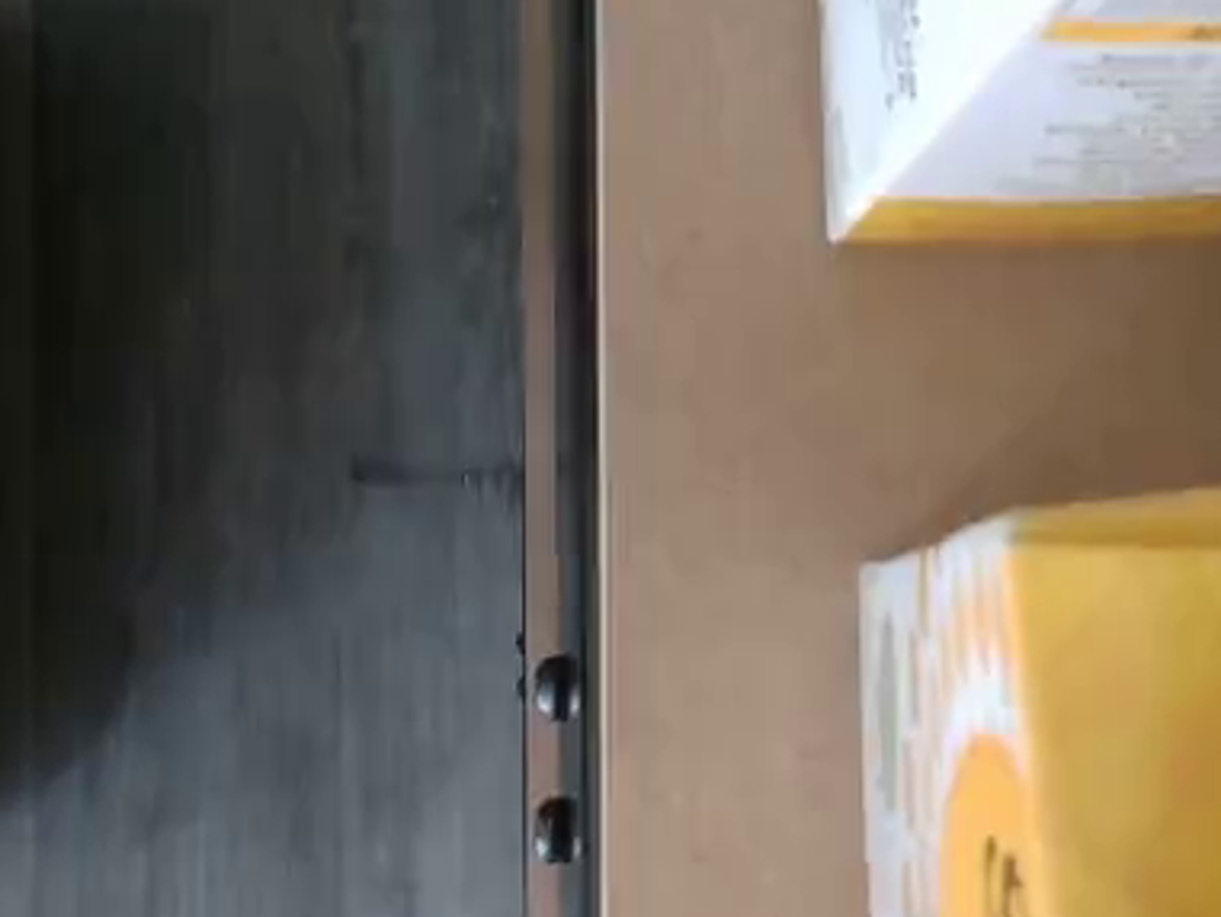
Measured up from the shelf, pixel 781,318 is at 0.0 cm.
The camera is 23.9 cm above the shelf.
